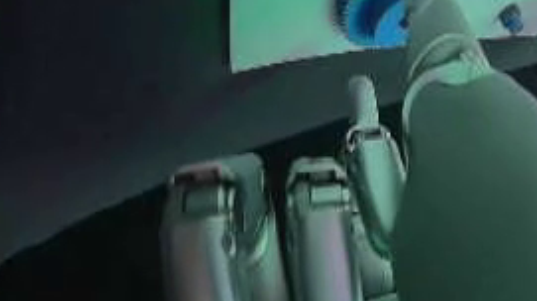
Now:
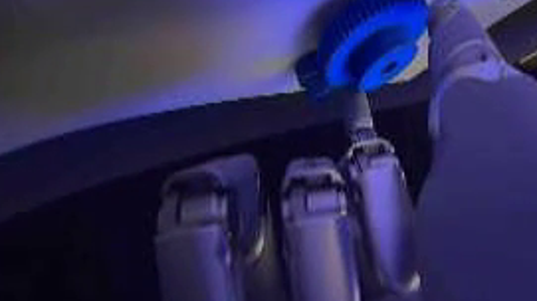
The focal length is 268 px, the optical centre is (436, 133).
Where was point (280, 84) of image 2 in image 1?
[485, 28]
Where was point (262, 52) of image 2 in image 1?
[493, 1]
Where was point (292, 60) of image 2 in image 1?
[500, 9]
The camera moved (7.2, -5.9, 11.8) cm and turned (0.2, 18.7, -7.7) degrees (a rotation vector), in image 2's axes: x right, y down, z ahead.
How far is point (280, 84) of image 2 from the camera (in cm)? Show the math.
In image 1: (485, 28)
Lens distortion: too large to triangulate
Depth: about 15.0 cm
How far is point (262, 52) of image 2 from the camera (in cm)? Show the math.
In image 1: (493, 1)
Lens distortion: too large to triangulate
Depth: about 11.1 cm
